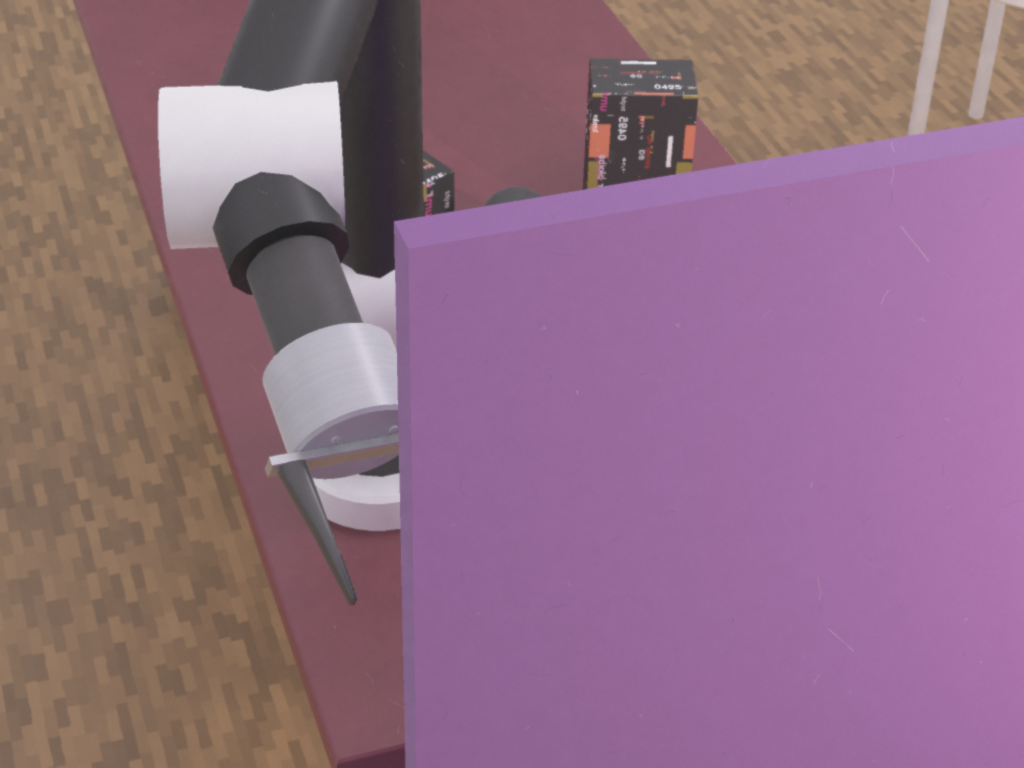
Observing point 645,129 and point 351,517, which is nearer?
point 351,517

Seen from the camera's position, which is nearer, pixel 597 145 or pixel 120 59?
pixel 597 145

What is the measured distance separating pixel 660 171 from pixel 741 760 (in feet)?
2.633

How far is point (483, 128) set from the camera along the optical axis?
1.883m

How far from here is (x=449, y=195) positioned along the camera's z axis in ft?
5.587

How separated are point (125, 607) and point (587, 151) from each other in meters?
1.107

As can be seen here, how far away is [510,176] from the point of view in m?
1.812

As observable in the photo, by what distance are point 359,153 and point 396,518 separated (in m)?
0.300

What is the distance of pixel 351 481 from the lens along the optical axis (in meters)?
1.402

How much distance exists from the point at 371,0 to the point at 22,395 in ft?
6.054

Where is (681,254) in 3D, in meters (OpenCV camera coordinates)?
(0.069, -0.053, 0.763)

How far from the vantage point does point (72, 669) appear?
2.402m

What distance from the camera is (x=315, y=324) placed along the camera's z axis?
102.9 centimetres

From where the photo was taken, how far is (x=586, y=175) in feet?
5.628

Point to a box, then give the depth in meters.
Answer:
(639, 120), 1.655 meters

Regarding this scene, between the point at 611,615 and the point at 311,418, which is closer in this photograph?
the point at 611,615

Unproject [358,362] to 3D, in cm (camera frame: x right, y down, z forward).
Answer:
(-8.3, -1.2, 100.7)

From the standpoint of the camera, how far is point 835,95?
3.623 meters
